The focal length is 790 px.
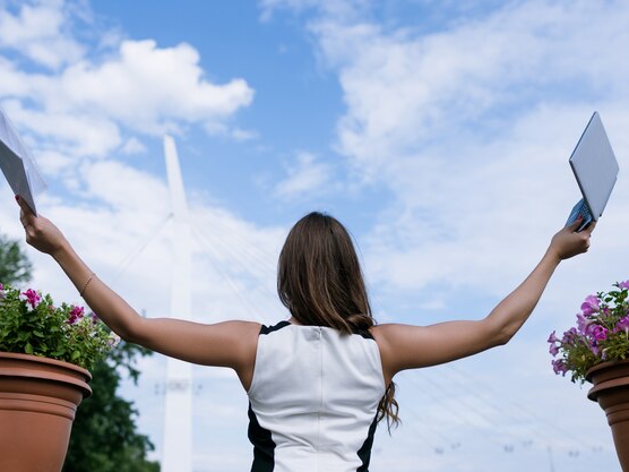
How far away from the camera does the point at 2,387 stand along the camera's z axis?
8.87ft

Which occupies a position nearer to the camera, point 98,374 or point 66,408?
point 66,408

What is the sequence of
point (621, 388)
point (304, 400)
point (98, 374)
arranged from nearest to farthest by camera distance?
point (304, 400), point (621, 388), point (98, 374)

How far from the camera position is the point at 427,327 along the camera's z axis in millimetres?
1966

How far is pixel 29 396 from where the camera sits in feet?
8.94

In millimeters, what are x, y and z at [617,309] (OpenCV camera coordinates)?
(1105, 268, 2885)

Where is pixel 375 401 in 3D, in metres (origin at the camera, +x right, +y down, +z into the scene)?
(0.15, 0.41, 1.96)

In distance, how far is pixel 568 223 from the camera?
2.28m

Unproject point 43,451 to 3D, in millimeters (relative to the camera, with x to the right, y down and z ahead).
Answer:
(-925, 734, 2714)

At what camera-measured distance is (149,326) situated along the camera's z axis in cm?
189

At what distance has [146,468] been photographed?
41376 mm

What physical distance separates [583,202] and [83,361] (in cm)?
194

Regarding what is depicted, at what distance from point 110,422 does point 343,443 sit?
19.8m

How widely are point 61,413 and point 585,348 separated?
1.92 metres

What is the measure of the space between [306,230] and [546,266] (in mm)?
684

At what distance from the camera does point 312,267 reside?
6.57 feet

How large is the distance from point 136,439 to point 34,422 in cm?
1937

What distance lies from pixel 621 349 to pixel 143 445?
20.5 m

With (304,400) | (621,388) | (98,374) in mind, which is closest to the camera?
(304,400)

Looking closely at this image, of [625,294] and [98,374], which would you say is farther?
[98,374]

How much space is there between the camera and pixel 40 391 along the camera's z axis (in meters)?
2.74

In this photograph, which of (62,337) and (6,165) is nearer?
(6,165)

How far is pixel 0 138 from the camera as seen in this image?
6.46 feet
